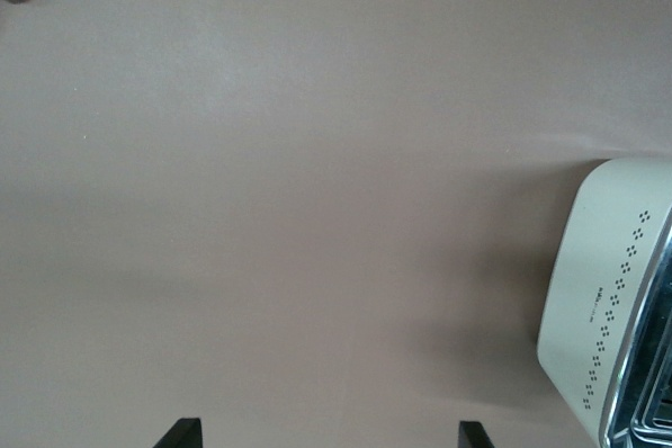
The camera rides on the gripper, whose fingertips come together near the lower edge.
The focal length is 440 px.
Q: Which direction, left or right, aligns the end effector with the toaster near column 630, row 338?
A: Right
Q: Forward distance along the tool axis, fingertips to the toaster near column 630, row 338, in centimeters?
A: 14.9cm
